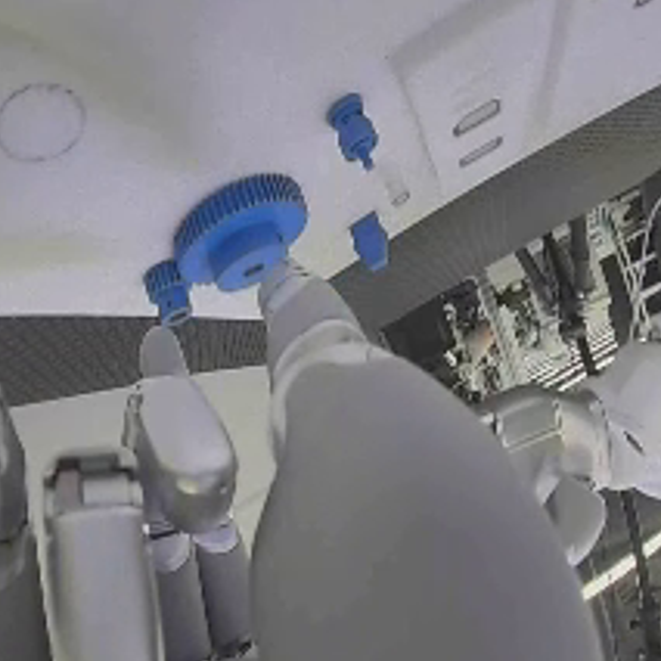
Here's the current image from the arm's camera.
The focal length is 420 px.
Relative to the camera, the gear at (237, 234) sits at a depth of 0.170 meters.
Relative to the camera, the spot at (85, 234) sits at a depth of 0.136 meters.
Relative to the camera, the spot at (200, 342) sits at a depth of 0.345 meters.
